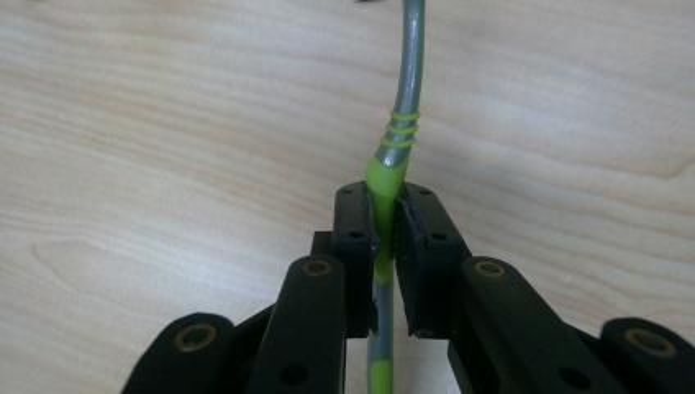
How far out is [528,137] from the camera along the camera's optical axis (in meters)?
0.161

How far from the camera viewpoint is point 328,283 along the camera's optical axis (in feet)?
0.223

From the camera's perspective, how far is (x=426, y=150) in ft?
0.536

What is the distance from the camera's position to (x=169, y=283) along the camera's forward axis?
0.168 m

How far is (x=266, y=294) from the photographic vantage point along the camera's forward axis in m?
0.165

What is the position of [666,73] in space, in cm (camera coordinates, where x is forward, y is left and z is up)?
(15.8, -14.3, 5.5)

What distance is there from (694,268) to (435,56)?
14.6 centimetres

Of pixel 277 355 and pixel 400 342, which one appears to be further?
pixel 400 342

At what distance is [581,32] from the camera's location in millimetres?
161

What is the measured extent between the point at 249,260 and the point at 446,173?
0.325ft

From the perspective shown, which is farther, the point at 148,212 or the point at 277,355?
the point at 148,212

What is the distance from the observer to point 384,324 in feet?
0.348

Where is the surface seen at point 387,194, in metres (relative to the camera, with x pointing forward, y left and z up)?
(0.097, -0.011, 0.001)

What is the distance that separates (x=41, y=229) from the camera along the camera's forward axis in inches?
6.82

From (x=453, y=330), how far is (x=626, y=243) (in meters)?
0.127

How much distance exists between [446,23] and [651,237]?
0.132m

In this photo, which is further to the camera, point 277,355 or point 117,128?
point 117,128

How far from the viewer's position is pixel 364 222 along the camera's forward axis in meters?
0.084

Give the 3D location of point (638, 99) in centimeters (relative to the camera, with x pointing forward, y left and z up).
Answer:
(15.9, -13.1, 4.4)

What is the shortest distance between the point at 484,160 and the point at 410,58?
90 mm
